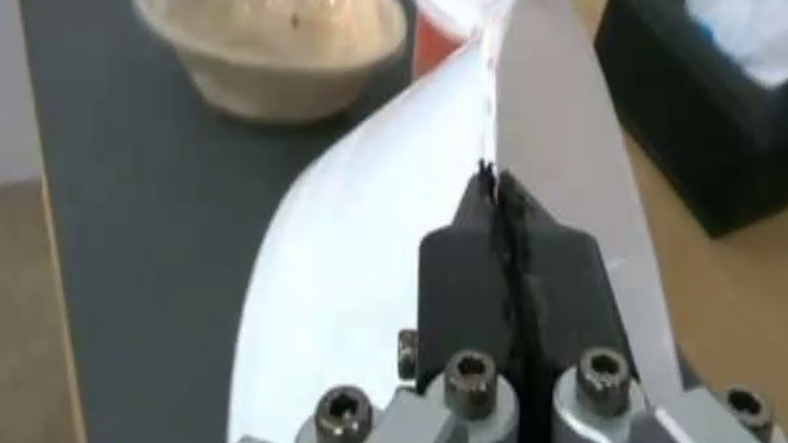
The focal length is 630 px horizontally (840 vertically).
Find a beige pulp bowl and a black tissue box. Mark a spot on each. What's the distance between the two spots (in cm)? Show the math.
Beige pulp bowl: pixel (280, 30), depth: about 56.7 cm
Black tissue box: pixel (736, 145), depth: about 54.5 cm
Difference across the image: about 40.8 cm
Depth difference = 56.7 - 54.5 = 2.2 cm
Distance = sqrt(difference across the image^2 + depth difference^2) = sqrt(40.8^2 + 2.2^2) = 40.9 cm
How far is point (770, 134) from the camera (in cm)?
53.3
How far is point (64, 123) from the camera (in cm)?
48.6
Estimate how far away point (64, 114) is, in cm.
49.0
